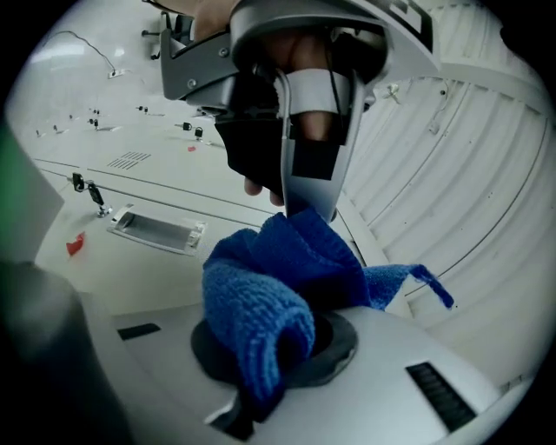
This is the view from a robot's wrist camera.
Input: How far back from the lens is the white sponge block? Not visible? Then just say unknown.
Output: unknown
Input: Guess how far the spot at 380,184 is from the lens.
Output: The picture puts the spot at 380,184 at a depth of 1.152m.
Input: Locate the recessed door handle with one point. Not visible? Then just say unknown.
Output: 157,229
